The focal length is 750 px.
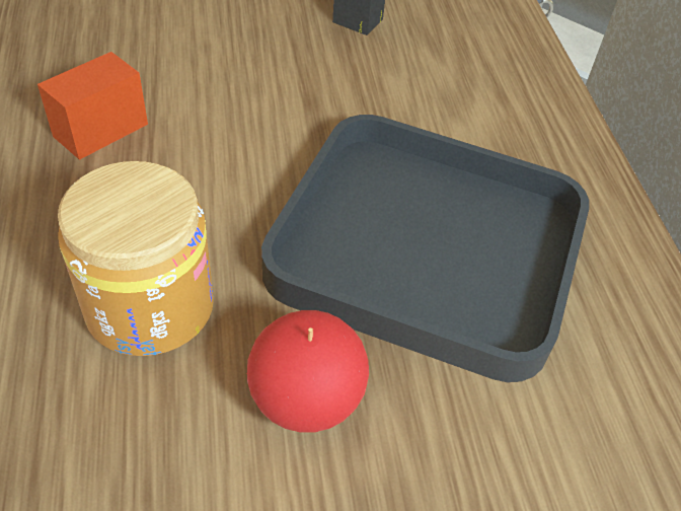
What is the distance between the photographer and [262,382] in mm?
454

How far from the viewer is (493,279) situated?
0.583 meters

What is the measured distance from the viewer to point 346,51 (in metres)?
0.769

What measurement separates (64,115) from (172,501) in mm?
322

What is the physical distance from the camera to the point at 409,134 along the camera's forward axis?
0.655m

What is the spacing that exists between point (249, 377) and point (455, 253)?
0.210 m

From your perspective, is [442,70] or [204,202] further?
[442,70]

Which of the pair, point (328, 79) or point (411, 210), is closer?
point (411, 210)

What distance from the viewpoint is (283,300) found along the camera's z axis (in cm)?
55.6

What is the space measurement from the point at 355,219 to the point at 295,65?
21.4cm

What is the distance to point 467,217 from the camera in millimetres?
624

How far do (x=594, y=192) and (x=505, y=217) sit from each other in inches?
3.76

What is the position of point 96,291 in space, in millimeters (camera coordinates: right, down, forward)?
(-148, 22, 467)

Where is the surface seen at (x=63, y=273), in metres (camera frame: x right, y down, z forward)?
(-0.203, 0.013, 0.565)

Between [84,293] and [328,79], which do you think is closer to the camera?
[84,293]

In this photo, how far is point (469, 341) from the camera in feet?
1.685

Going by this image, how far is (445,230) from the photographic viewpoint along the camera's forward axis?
0.613 meters
